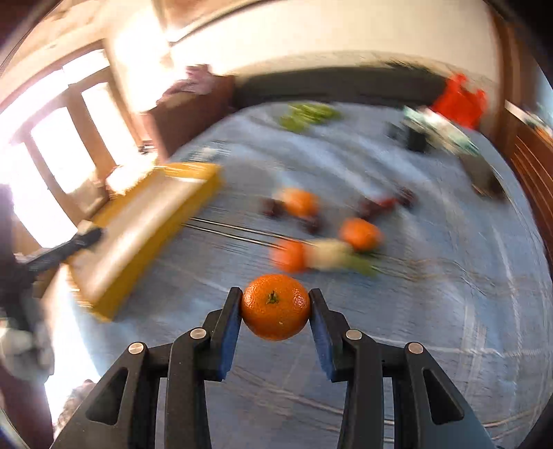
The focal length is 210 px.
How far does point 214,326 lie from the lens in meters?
0.082

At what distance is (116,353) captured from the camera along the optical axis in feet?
0.575

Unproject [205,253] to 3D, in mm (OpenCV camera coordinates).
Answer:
(-88, 19, 265)

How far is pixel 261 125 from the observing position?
547mm

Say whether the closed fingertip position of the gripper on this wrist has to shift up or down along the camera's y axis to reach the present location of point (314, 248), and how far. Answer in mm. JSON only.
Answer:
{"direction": "up", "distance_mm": 27}

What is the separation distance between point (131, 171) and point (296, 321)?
2438mm

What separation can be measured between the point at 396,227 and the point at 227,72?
215.6 cm

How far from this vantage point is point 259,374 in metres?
0.152

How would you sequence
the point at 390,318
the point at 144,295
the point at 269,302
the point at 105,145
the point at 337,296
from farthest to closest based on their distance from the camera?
1. the point at 105,145
2. the point at 144,295
3. the point at 337,296
4. the point at 390,318
5. the point at 269,302

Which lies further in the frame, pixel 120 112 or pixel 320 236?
pixel 120 112

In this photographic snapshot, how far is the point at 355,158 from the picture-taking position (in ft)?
1.063

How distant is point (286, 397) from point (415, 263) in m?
0.179

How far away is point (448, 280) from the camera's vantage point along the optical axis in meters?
0.157

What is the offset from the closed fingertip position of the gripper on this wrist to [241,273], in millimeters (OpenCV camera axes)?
(-36, 2, 101)

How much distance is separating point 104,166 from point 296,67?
2839 mm

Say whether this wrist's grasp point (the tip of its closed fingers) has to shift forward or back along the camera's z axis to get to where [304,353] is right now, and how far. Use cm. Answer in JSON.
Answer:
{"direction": "forward", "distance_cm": 2.9}

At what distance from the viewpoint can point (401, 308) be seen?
16.2 centimetres

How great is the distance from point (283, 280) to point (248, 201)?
8.98 inches

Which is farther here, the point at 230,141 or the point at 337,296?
the point at 230,141

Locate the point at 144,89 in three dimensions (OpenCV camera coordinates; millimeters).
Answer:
(-1809, -2087, 2003)

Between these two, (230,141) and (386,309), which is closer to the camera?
(386,309)

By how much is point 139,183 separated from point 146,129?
113.8 cm

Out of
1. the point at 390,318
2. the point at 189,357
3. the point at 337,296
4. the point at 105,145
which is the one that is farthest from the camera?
the point at 105,145

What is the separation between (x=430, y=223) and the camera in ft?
0.689

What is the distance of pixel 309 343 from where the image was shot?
164 millimetres

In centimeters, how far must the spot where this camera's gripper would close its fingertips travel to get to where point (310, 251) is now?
8.3

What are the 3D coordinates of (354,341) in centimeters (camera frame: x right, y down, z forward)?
(3.0, 3.9, 6.8)
